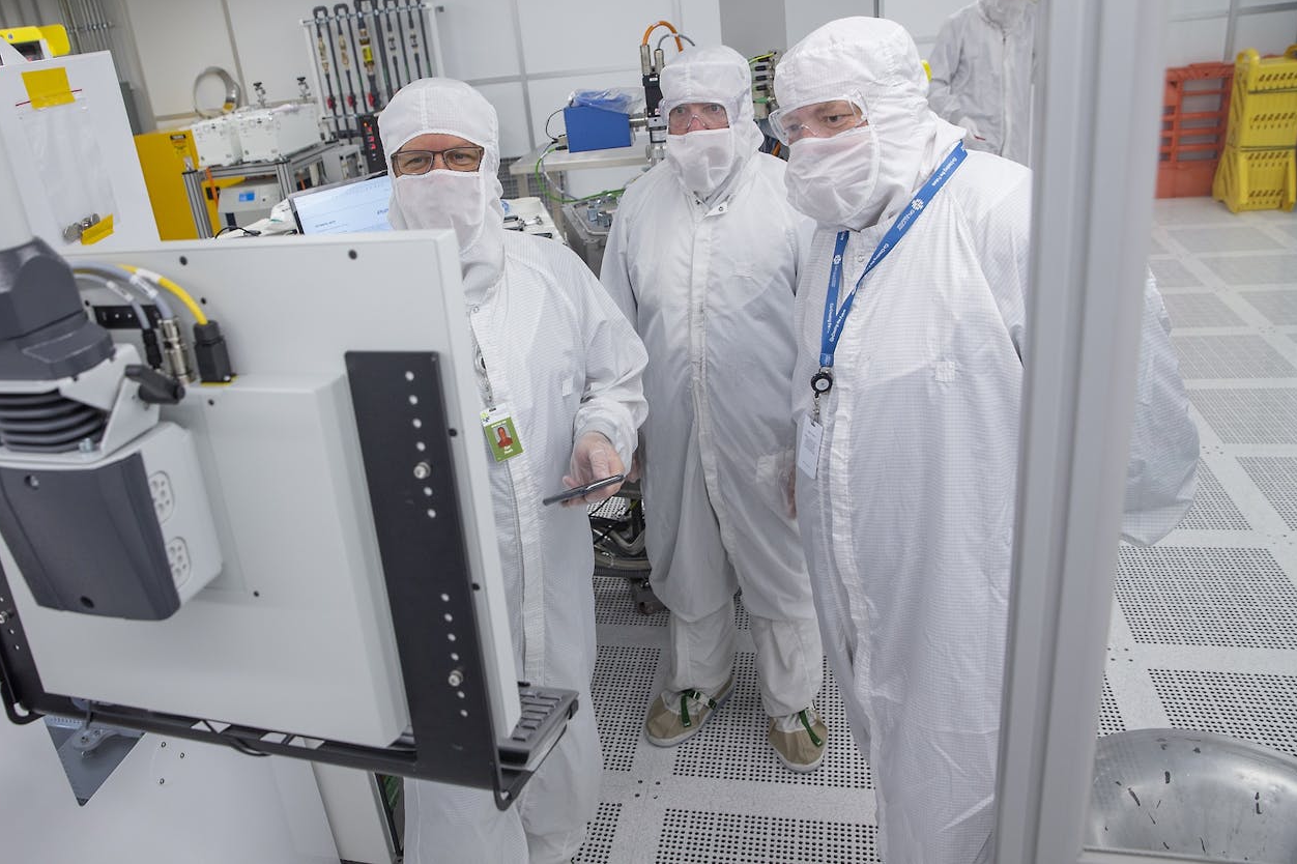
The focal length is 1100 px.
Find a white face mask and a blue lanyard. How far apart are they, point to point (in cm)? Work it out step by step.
White face mask: at (836, 178), depth ≈ 155.0 cm
Blue lanyard: at (882, 253), depth ≈ 152.1 cm
Difference across the image ≈ 12.3 cm
Depth difference = 155.0 - 152.1 = 2.9 cm
Distance = √(difference across the image² + depth difference²) = √(12.3² + 2.9²) = 12.6 cm
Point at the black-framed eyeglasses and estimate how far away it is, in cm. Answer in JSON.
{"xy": [427, 161], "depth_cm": 166.5}
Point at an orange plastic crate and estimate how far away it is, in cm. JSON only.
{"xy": [1192, 127], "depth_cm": 452.2}
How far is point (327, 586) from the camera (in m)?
0.942
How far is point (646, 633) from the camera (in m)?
2.563
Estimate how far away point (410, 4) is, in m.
5.601
